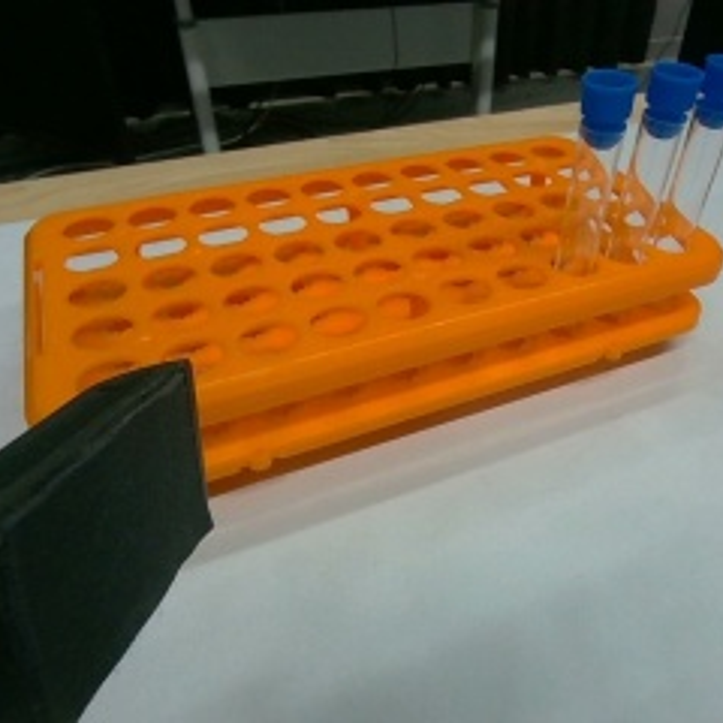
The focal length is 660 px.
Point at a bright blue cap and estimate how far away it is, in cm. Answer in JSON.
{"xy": [610, 85], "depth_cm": 19.6}
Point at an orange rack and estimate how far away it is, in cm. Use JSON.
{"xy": [356, 293], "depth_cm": 22.1}
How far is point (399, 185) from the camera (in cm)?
28.3
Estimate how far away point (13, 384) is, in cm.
24.8
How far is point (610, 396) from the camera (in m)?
0.26
